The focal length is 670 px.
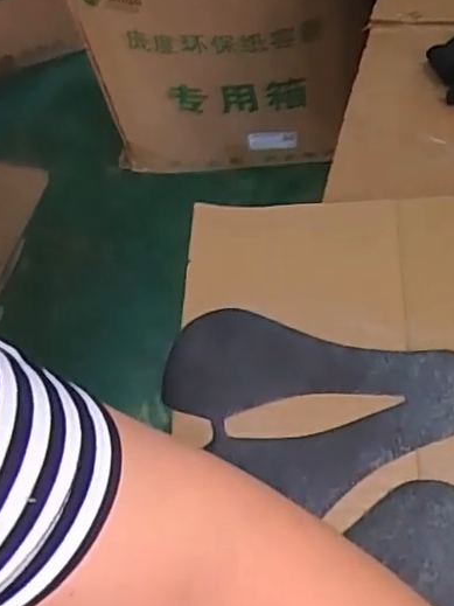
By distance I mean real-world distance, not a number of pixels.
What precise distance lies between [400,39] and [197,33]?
21.50 inches

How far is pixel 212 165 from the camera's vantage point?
1.586 m

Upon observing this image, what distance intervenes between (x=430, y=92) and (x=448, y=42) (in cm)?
8.4

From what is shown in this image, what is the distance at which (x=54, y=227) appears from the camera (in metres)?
1.710

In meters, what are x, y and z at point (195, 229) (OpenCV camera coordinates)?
(-0.026, -0.067, 0.614)

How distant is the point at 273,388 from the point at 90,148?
1.435 metres

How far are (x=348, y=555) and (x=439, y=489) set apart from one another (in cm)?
20.7

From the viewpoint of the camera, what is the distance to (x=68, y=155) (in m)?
1.846

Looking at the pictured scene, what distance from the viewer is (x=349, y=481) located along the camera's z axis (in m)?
0.494

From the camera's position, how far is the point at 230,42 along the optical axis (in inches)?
48.39

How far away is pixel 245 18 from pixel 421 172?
2.206 ft

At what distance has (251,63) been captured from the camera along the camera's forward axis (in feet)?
4.151

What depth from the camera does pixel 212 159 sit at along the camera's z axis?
156.9cm

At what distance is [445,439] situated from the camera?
50.0cm

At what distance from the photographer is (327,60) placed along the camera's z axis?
126.1 cm

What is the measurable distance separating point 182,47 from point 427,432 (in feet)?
3.216

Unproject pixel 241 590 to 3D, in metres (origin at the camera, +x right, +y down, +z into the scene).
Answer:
(0.007, 0.115, 0.276)

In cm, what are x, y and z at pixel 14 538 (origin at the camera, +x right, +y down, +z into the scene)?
(-6.4, 7.3, 22.2)
